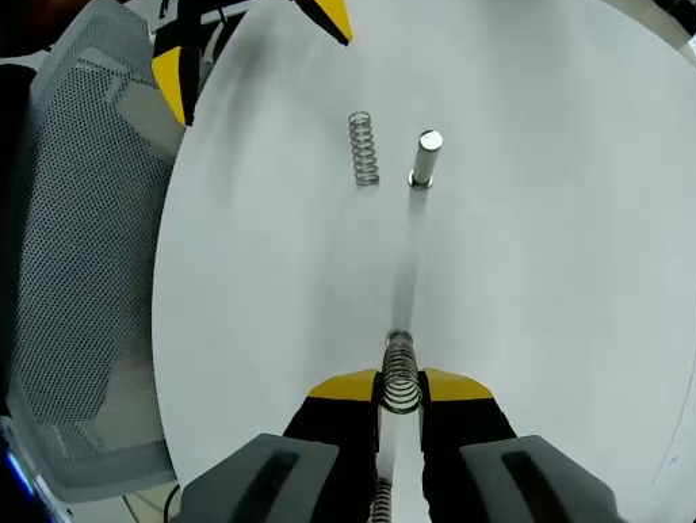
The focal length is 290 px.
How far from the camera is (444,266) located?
6.77 inches

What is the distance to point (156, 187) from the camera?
0.24 meters

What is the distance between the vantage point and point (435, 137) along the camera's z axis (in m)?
0.12

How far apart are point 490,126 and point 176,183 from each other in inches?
10.16

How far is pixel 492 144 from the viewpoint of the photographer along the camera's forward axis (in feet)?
0.57

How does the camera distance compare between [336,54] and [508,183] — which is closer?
[508,183]

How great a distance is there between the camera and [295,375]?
0.587 ft

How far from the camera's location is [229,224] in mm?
197

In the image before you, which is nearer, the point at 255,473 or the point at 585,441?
the point at 255,473

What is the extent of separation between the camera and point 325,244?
0.18m

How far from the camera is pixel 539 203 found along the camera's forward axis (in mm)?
166

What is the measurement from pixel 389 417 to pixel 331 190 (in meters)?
0.15

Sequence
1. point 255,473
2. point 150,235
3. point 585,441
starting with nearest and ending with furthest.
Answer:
point 255,473
point 585,441
point 150,235

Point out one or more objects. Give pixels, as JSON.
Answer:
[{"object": "coiled wire spring", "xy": [402, 381]}]

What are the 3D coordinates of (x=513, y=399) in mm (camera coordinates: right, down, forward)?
(109, 96, 156)

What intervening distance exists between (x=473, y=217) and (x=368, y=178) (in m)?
0.07

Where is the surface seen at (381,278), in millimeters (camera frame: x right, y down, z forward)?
(20, 10, 177)

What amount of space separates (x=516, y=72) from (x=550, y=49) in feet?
0.24
